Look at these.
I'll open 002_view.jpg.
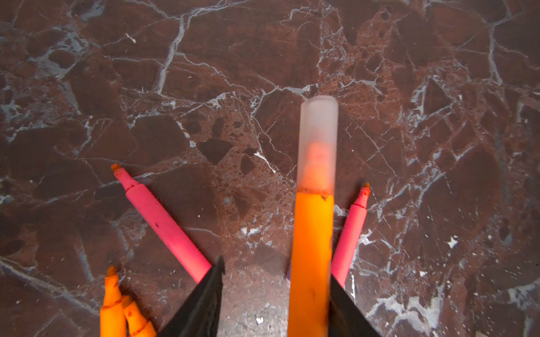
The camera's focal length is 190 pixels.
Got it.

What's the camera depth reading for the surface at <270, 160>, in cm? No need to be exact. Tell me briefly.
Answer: The surface at <270, 160> sits about 19 cm away.
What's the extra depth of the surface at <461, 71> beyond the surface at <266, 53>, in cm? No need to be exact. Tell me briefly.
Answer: I'd say 4 cm.
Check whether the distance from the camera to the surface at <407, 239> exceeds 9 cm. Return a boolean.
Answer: True
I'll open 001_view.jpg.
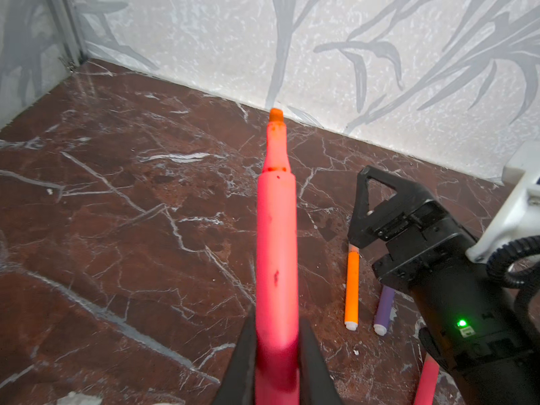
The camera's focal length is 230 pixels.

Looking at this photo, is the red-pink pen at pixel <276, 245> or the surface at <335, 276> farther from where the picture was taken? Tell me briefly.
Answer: The surface at <335, 276> sits farther back.
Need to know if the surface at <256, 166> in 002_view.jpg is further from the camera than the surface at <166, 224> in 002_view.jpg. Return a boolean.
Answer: True
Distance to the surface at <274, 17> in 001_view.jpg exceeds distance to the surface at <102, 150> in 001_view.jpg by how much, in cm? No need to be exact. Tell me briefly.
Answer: About 8 cm further away.
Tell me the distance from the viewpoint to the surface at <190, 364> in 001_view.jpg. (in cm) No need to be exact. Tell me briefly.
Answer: 22 cm.
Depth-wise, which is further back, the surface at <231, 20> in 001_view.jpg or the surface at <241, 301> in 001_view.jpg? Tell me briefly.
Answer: The surface at <231, 20> in 001_view.jpg, I'd say.
